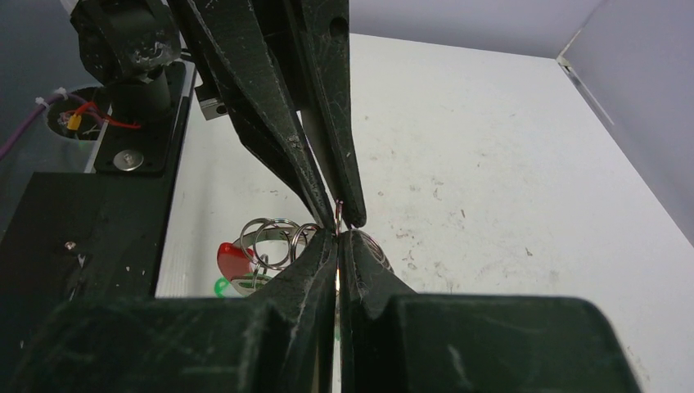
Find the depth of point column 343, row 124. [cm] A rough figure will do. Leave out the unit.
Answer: 14
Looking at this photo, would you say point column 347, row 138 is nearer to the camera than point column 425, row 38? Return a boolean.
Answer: True
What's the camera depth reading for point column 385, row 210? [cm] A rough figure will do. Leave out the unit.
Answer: 43
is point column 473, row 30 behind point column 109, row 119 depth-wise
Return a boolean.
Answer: True
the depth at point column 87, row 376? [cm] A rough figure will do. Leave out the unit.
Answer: 3
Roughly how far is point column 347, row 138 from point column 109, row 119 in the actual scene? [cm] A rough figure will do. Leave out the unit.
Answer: 39
